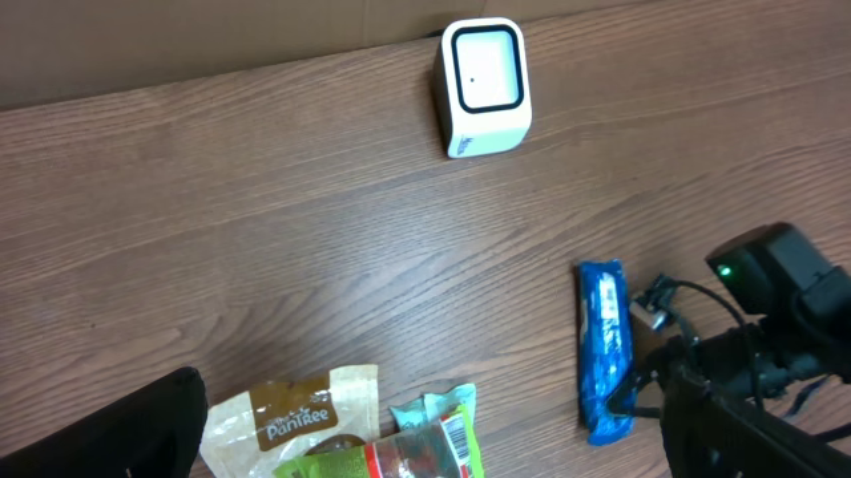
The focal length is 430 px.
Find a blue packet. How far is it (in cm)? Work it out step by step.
Pixel: (604, 331)
Edges: (605, 263), (607, 444)
Apparent size = √((607 − 605)² + (444 − 263)²) = 181 px
Actual size ≈ 18.9 cm
Depth = focal length × actual size ÷ apparent size = 430 × 18.9 ÷ 181 = 44.9 cm
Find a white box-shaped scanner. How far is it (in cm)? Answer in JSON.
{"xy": [480, 84], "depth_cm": 44.2}
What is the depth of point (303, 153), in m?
0.47
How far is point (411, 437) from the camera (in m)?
0.38
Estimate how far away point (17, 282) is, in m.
0.40
